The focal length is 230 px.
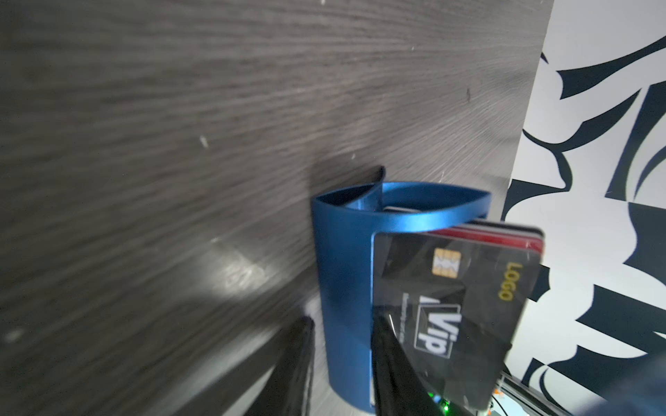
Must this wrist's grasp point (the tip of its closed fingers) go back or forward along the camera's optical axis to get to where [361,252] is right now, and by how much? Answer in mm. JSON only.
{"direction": "back", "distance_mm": 20}

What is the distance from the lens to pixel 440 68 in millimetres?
125

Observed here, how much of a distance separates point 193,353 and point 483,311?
9.0 cm

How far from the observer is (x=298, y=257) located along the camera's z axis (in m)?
0.08

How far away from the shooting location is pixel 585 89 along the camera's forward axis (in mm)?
376

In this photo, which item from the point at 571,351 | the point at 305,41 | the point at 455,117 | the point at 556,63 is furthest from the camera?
the point at 571,351

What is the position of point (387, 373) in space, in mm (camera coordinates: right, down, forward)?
(17, 51, 73)

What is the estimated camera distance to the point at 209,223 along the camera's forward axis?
0.191 ft

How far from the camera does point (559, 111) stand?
0.40 meters

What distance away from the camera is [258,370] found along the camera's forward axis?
0.273 ft

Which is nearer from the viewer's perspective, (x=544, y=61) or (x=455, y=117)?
(x=455, y=117)

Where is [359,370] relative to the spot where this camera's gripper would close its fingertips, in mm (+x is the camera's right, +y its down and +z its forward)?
(10, 15, 2)

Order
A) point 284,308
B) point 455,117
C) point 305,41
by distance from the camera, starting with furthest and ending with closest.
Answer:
1. point 455,117
2. point 284,308
3. point 305,41

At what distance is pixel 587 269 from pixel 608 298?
0.204 ft

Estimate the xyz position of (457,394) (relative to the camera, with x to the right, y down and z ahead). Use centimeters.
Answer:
(5.0, 7.3, 9.5)

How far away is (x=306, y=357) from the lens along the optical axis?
0.270 ft

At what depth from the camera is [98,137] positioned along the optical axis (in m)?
0.04

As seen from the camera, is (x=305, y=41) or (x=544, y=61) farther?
(x=544, y=61)

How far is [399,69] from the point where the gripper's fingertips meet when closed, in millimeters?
107

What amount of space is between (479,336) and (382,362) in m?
0.04

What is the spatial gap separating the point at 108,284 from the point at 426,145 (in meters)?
0.14

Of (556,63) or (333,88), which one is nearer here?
(333,88)

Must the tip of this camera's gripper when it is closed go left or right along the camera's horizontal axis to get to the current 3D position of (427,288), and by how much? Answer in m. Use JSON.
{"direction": "right", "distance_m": 0.032}

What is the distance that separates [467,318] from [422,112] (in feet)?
0.30

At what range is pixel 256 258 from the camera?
7.1 cm

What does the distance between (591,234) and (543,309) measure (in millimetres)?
200

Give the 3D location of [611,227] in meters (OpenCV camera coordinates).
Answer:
(0.493, 0.043, 0.414)
